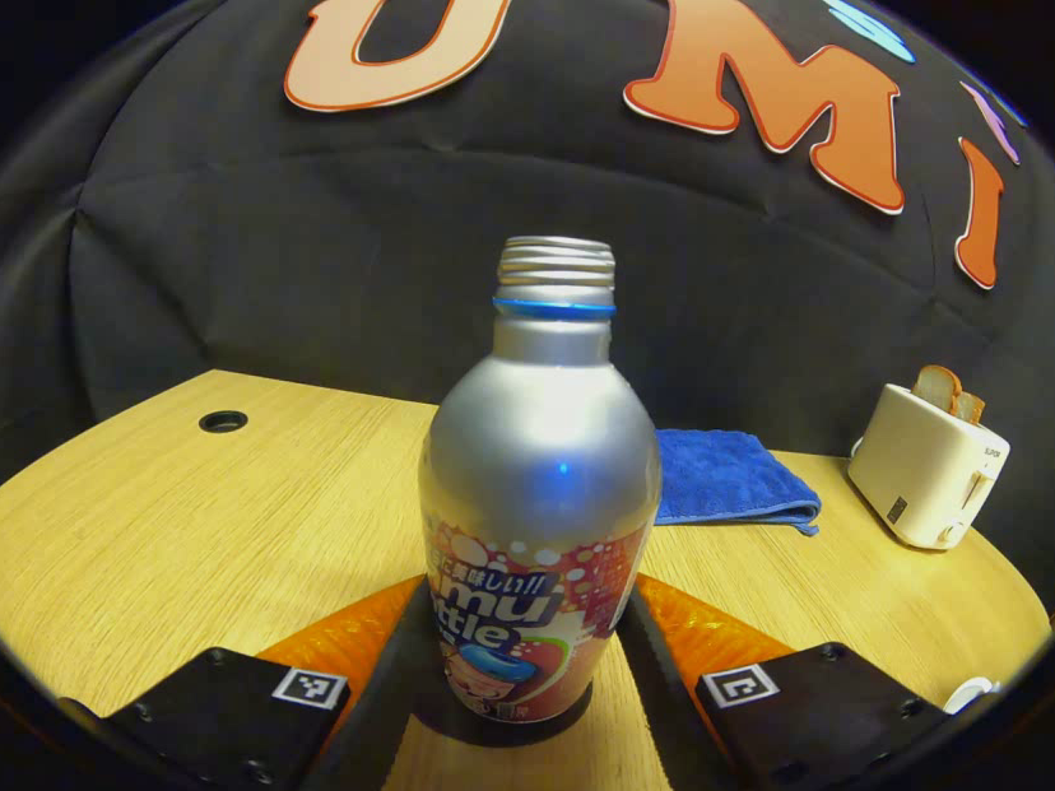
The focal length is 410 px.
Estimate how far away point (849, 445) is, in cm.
48.0
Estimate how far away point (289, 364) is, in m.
0.40
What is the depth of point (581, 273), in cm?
8.2
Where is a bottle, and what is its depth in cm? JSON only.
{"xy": [538, 471], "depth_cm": 7.9}
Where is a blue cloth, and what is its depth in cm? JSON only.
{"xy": [724, 478], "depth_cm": 33.3}
